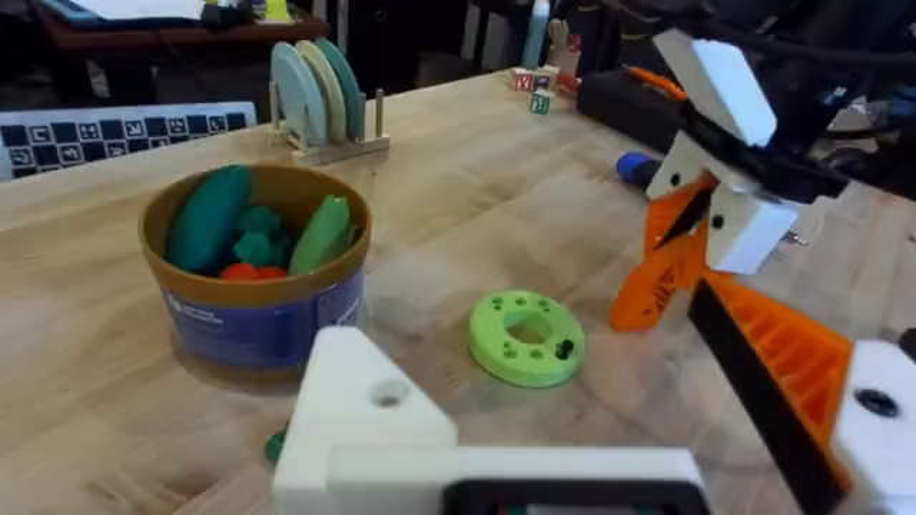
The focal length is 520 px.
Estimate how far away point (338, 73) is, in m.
0.566
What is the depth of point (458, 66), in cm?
245.5
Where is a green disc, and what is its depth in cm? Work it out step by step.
Pixel: (525, 331)
Edge pixels: (471, 339), (584, 339)
Span in the image = 584 − 471 = 113 px
Real span ≈ 8.6 cm
Depth = focal length × real span / span in the image = 520 × 8.6 / 113 = 39.6 cm
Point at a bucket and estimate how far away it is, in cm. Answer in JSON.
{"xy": [249, 322], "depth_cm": 28.9}
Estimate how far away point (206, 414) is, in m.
0.319
